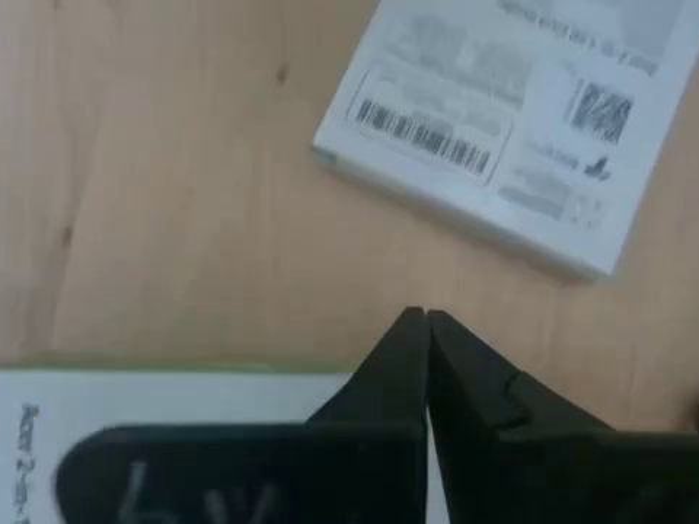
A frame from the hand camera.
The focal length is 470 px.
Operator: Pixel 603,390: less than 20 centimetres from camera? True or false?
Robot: True.
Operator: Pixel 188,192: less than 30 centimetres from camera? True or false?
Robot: True.
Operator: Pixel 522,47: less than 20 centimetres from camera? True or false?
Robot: True.
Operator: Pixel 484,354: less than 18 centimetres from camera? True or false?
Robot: True.
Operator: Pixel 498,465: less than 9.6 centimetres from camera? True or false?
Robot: True.
